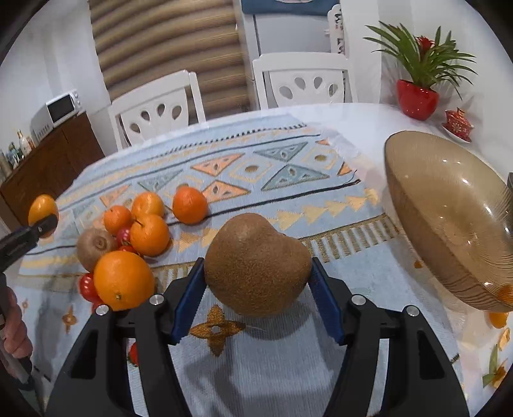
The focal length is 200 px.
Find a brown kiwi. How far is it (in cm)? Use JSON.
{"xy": [257, 265], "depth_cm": 9.5}
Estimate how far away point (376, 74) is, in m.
0.47
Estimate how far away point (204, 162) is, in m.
0.29
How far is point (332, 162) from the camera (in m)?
0.25
